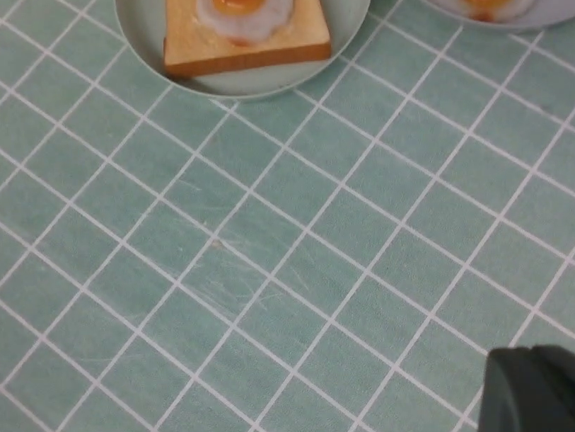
The depth at point <404, 283> is 0.410 metres.
In camera coordinates, point <35, 84> has a depth of 0.480 metres.
The range from the camera to point <268, 332> is 0.405 metres.
